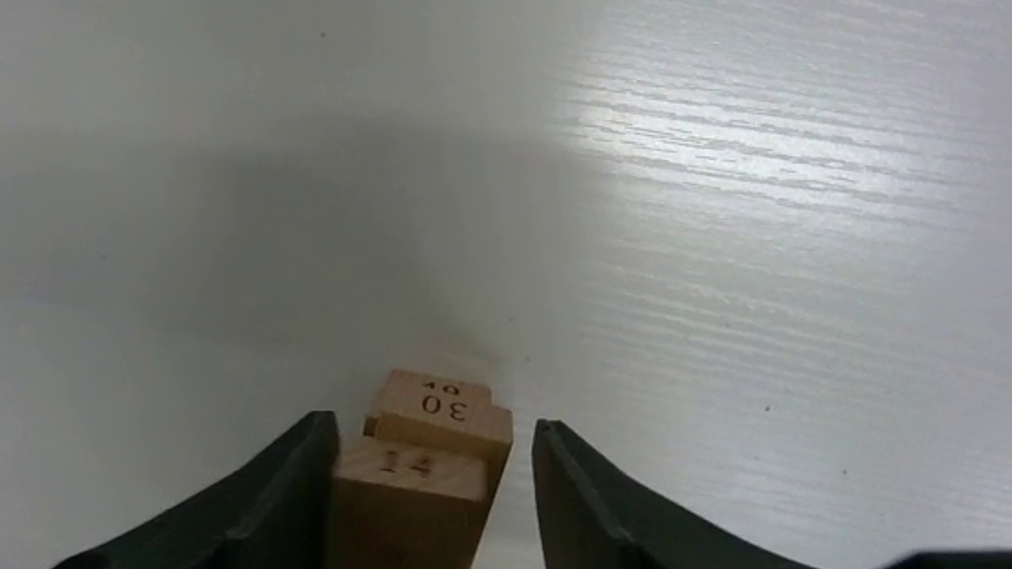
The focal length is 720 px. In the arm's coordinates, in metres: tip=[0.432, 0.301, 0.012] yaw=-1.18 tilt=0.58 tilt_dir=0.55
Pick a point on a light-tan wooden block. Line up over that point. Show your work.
Light-tan wooden block: pixel (406, 500)
Where the gripper would land: (429, 436)
Offset right in the picture ≈ 0.000 m
Offset up in the picture ≈ 0.003 m
Picture right, in the arm's axes = (cos(yaw), sin(yaw)) = (cos(-1.18), sin(-1.18)) = (0.381, -0.925)
Picture up, in the arm's axes = (-sin(yaw), cos(yaw)) = (0.925, 0.381)
Move = offset right * picture right + offset up * picture up = 0.000 * (0.381, -0.925) + 0.003 * (0.925, 0.381) = (0.003, 0.001) m
Target = tip + move = (0.432, 0.301) + (0.003, 0.001) = (0.435, 0.302) m
Length of the move = sqrt(0.003^2 + 0.001^2) = 0.003 m
Lined up before moving (within 0.02 m)? 0.003 < 0.02, so yes
